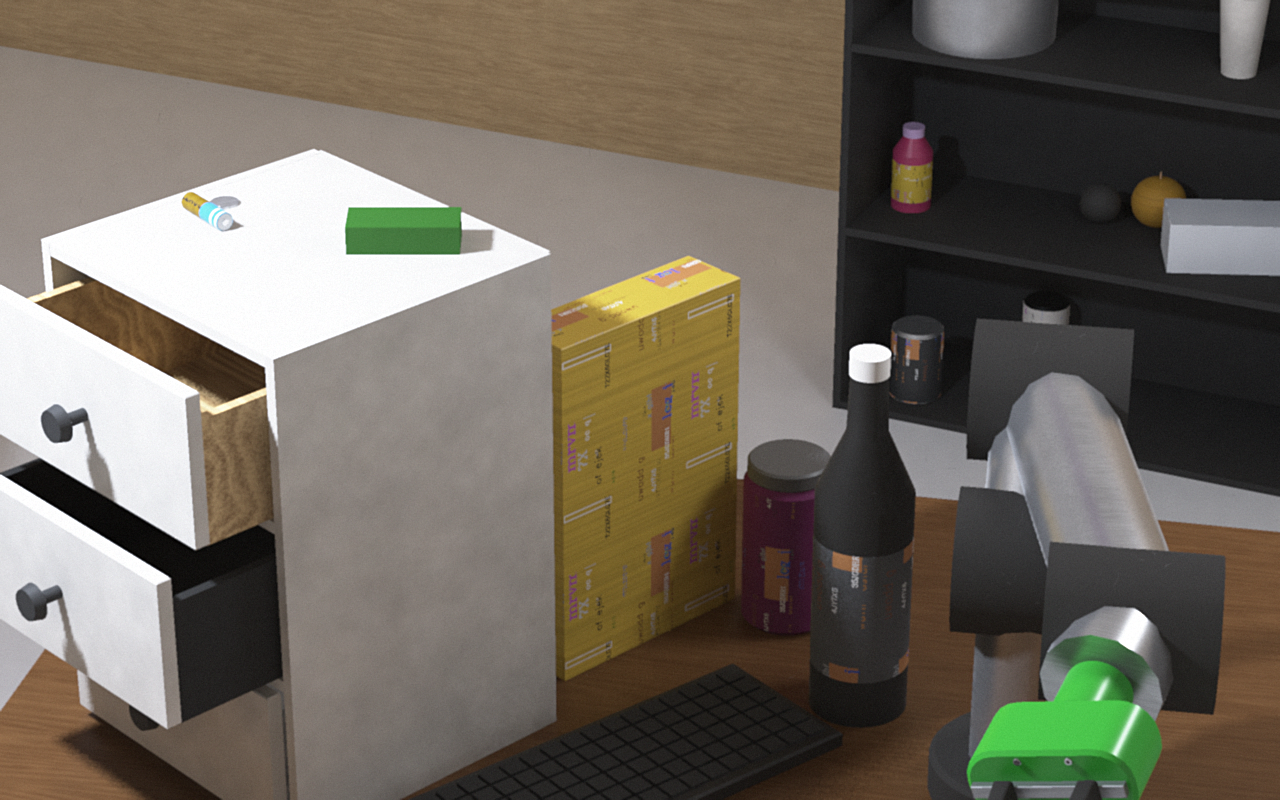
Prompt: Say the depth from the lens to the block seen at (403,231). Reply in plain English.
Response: Somewhere near 2.27 m.

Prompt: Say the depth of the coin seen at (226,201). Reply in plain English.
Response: Somewhere near 2.36 m.

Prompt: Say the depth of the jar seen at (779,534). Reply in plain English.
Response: Somewhere near 2.52 m.

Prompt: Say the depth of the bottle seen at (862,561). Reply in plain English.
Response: Somewhere near 2.38 m.

